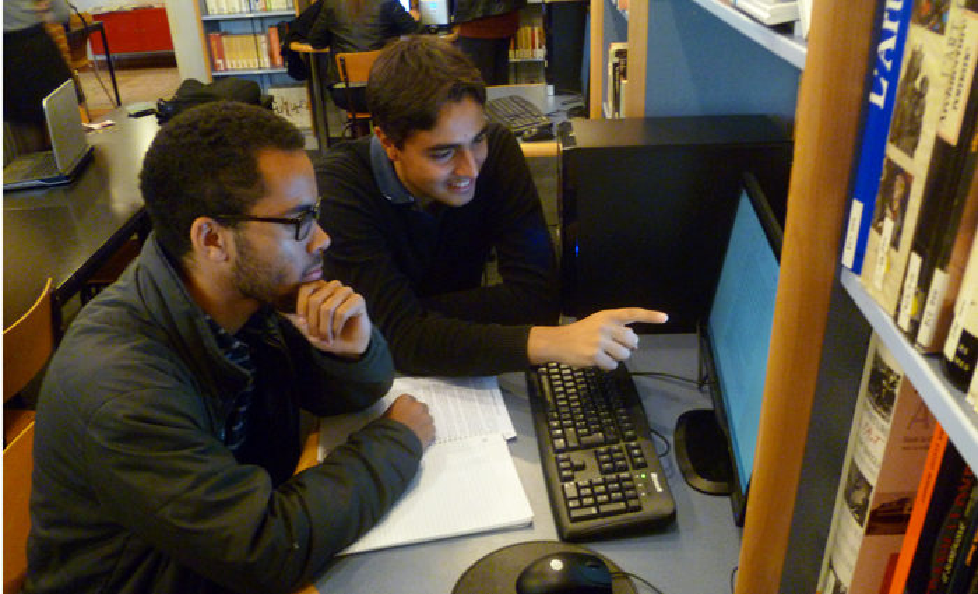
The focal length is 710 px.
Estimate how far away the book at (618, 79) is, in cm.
226.4
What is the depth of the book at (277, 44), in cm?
536.7
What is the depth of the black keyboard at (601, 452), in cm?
106.6
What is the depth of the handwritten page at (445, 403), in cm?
123.4
